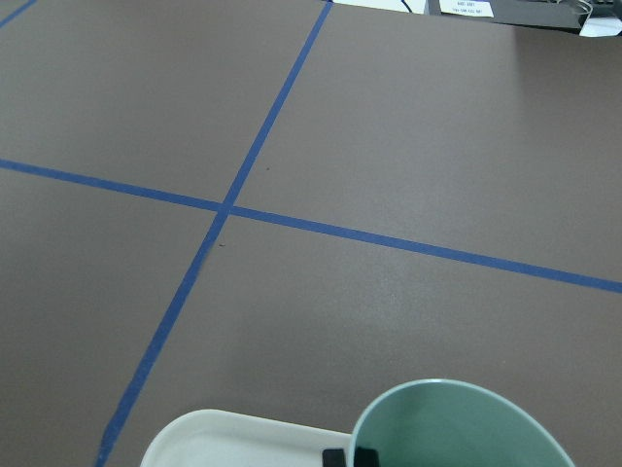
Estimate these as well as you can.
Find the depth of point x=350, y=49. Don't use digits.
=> fifty-six centimetres
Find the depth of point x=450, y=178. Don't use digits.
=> forty-two centimetres
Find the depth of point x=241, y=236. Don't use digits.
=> thirty-eight centimetres
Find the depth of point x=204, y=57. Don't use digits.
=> fifty-four centimetres
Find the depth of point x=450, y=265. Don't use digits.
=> thirty-six centimetres
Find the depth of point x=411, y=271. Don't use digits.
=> thirty-six centimetres
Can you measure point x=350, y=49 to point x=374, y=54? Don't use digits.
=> three centimetres
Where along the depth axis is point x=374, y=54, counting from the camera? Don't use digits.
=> fifty-six centimetres
